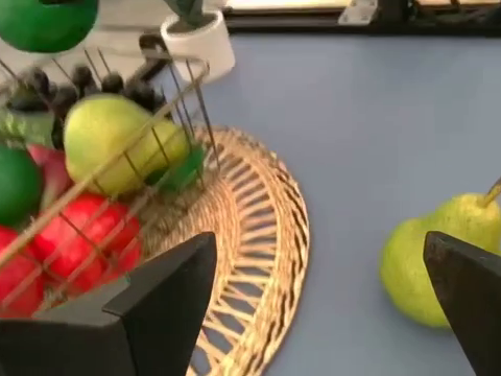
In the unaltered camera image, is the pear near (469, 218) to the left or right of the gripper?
Right

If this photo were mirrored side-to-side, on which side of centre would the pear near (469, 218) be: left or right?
Left

